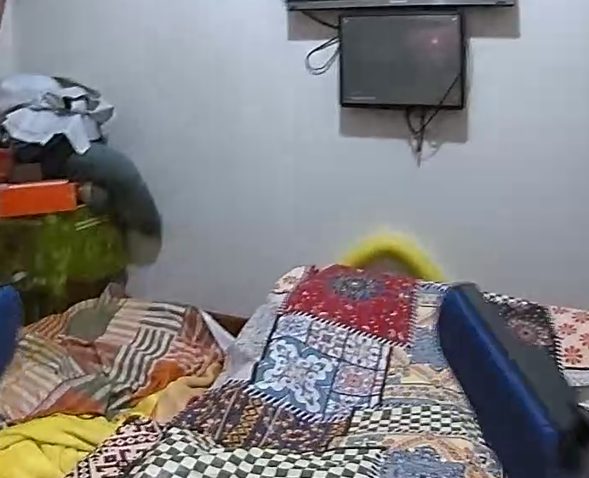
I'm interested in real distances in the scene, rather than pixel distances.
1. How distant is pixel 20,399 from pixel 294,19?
139.0 cm.
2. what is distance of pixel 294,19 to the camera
163.3 cm.
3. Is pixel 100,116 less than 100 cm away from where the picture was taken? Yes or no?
No.
